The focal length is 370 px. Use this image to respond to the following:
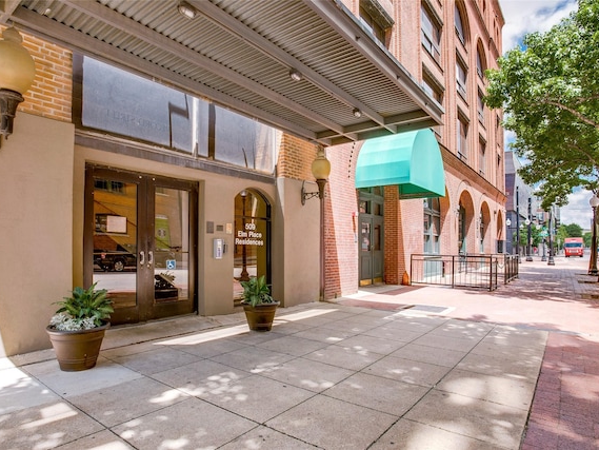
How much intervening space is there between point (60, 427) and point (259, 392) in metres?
1.70

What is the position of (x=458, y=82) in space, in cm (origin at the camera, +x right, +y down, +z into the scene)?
(823, -736, 1929)

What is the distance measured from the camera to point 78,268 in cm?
525

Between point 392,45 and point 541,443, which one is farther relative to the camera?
point 392,45

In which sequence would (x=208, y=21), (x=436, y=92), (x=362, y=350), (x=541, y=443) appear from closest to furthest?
(x=541, y=443), (x=208, y=21), (x=362, y=350), (x=436, y=92)

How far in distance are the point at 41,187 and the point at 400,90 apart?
5354 millimetres

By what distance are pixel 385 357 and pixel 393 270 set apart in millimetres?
8674

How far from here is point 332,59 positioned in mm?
5136

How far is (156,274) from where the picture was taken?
635 centimetres

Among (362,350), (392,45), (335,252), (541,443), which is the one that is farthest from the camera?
(392,45)

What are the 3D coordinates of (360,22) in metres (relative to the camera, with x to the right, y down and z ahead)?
(0.75, -2.50, 4.58)

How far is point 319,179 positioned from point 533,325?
16.5 feet

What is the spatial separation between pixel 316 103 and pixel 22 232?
4810 mm

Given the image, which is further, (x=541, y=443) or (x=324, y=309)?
(x=324, y=309)

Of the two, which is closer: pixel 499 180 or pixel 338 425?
pixel 338 425

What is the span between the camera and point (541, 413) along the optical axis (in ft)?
11.2

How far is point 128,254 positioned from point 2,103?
2.77 m

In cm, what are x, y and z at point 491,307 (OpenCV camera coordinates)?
(464, 199, 904)

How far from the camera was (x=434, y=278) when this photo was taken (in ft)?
50.3

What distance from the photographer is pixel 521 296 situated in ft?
35.8

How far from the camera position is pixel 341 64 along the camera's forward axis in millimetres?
5260

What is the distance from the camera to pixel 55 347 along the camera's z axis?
4.06 metres

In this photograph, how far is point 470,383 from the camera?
408cm
